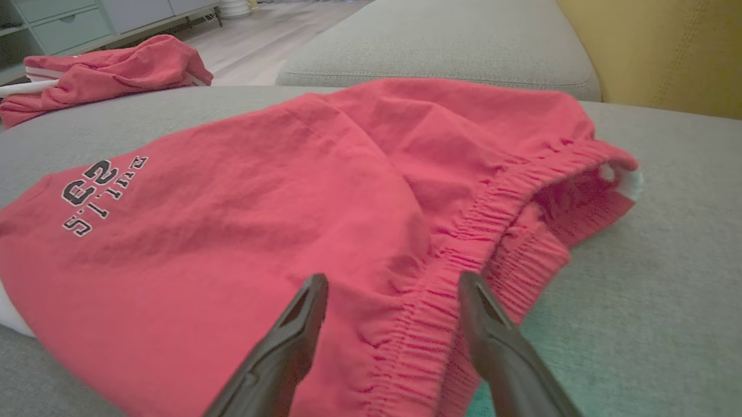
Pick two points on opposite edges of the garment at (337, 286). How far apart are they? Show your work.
Real size ≈ 25.7 cm
Opposite edges: (66, 366), (632, 201)
Apparent size = sqrt((632 - 66)^2 + (366 - 201)^2) = 590 px
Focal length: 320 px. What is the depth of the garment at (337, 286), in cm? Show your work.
Depth = focal length * real size / apparent size = 320 * 25.7 / 590 = 13.9 cm
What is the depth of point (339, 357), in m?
0.107
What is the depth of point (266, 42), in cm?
209.0
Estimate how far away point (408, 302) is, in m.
0.112
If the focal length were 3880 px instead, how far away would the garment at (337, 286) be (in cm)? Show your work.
Depth = focal length * real size / apparent size = 3880 * 25.7 / 590 = 169.0 cm
